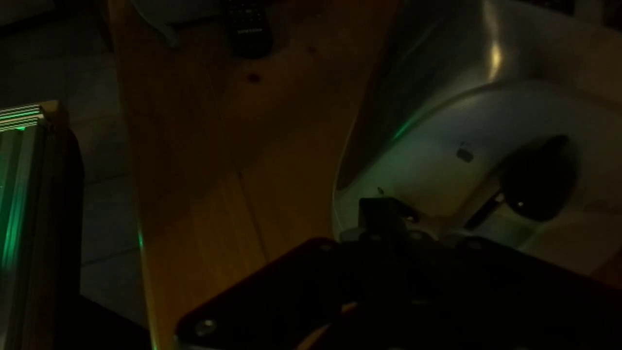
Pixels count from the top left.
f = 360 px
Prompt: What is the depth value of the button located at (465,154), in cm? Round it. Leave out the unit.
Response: 14

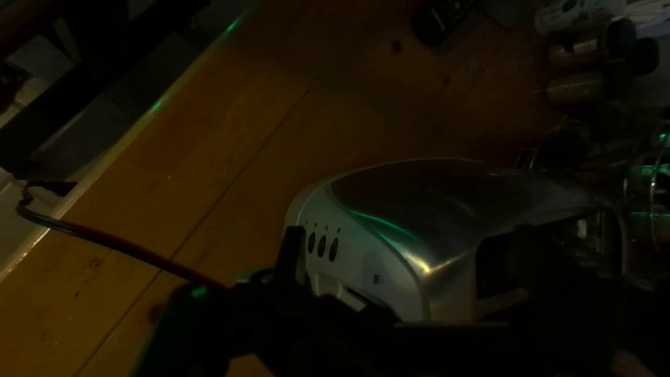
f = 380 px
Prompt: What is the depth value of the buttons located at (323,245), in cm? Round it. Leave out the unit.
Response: 29

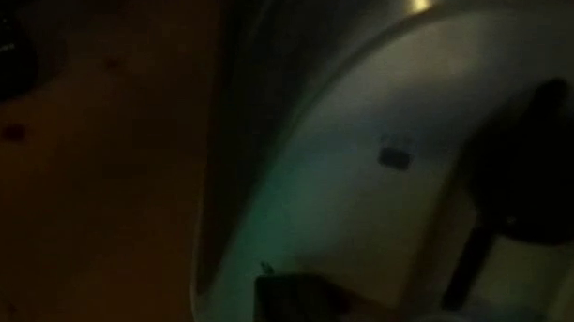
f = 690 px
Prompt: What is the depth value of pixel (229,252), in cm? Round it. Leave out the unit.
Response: 19

